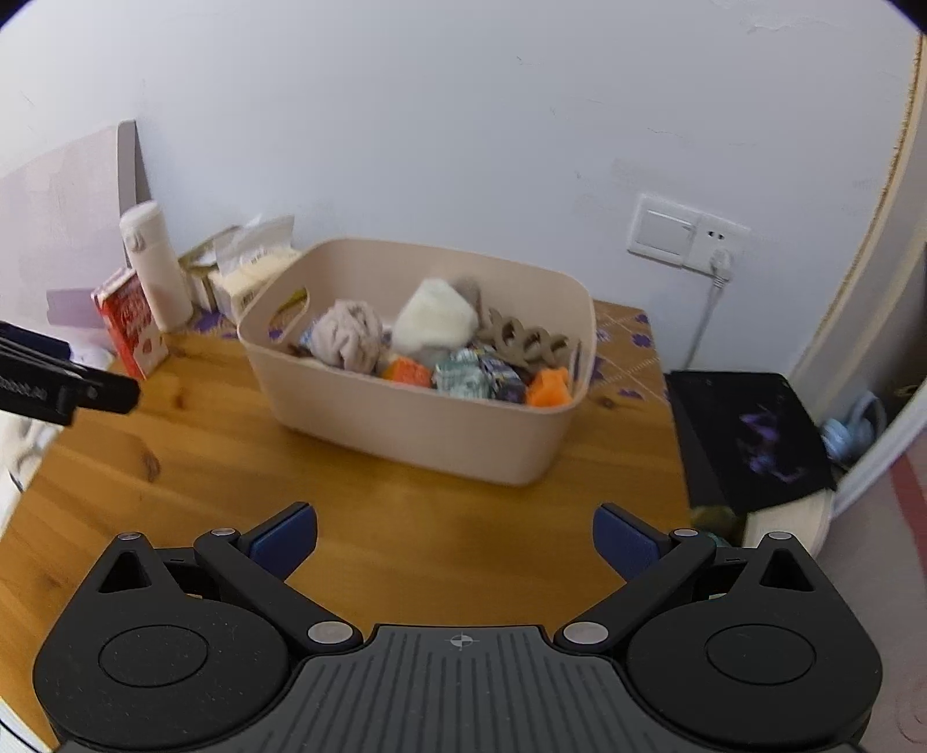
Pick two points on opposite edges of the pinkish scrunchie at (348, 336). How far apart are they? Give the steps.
True span ≈ 6.6 cm
Edges: (312, 329), (381, 340)
Apparent span = √((381 - 312)² + (340 - 329)²) = 70 px
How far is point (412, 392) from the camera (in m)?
0.30
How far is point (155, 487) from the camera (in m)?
0.35
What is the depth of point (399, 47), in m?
0.38
